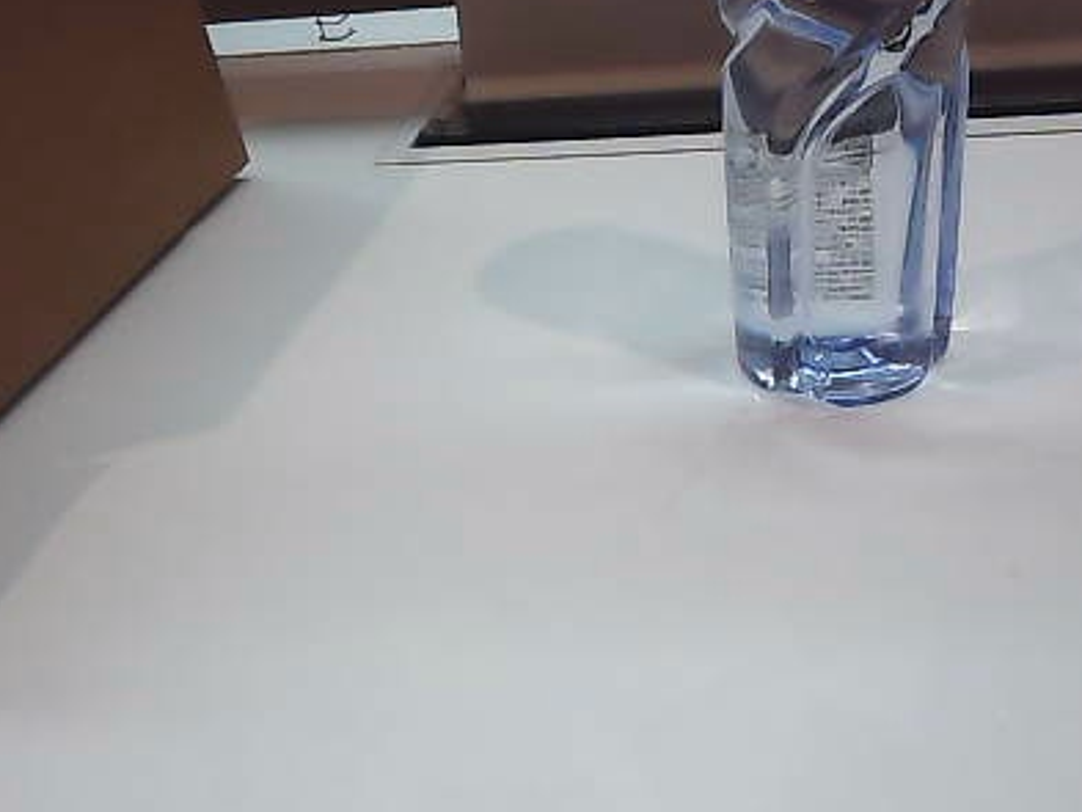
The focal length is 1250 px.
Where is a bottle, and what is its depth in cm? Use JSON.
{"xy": [838, 133], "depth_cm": 31.1}
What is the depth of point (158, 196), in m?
0.480
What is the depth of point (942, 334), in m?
0.358
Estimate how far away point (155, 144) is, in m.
0.477
